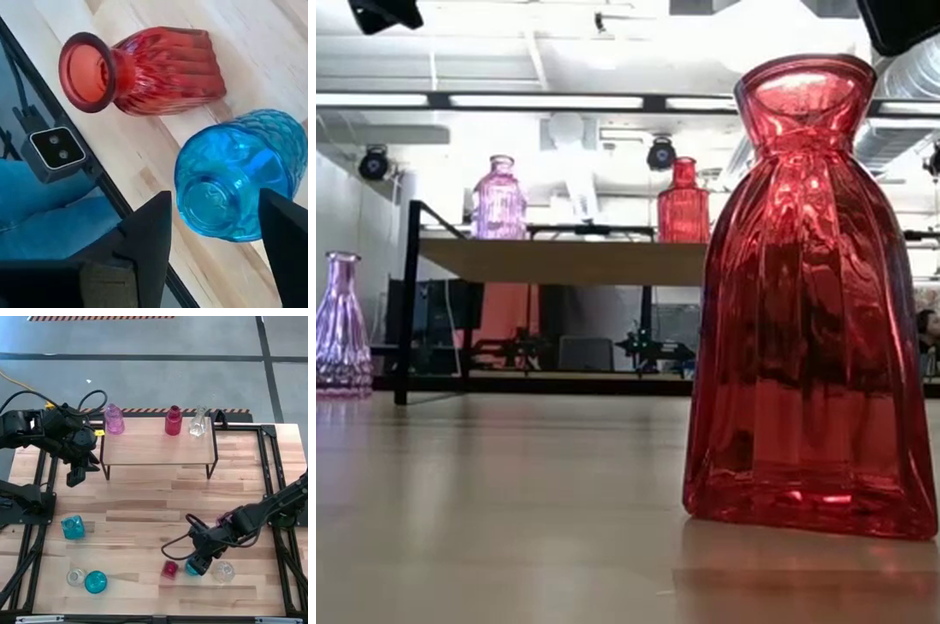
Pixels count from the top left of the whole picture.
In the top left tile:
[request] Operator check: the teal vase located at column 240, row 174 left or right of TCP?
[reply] Relative to the end effector, the teal vase located at column 240, row 174 falls on the right.
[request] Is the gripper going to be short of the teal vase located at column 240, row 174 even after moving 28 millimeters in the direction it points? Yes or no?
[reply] no
